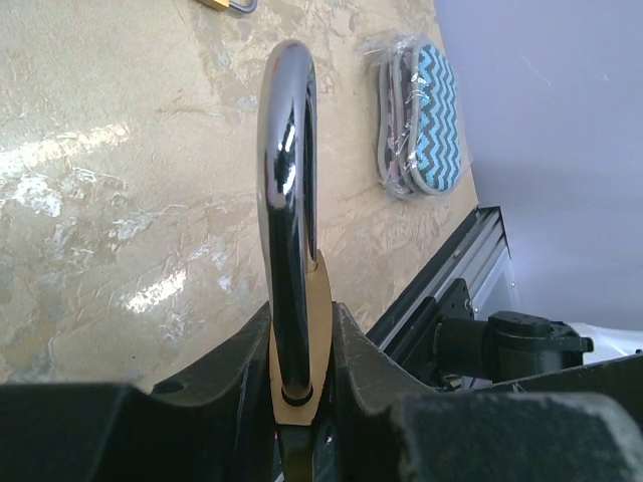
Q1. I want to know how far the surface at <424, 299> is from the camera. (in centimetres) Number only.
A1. 45.4

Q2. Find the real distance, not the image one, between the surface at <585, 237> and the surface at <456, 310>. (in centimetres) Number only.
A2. 26.1

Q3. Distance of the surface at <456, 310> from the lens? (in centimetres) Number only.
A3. 49.6

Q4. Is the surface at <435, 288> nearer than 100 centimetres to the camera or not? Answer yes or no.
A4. Yes.

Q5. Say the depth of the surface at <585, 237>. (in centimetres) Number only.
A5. 58.6

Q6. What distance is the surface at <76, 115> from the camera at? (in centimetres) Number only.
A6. 19.8

